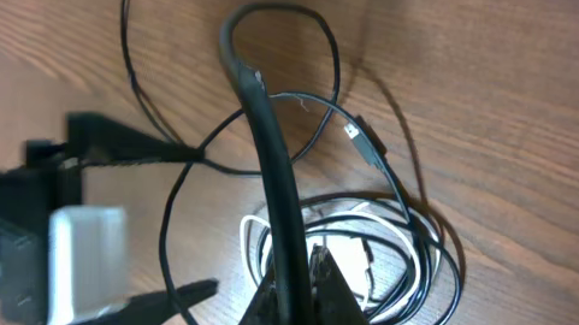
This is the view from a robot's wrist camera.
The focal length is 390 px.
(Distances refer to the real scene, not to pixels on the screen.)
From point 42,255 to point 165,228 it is 28 cm.
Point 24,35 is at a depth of 48 cm.
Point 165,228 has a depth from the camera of 42 cm.
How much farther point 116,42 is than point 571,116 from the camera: 16 cm.
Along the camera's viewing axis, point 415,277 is 32 cm out.
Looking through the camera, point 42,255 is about 15 cm away.
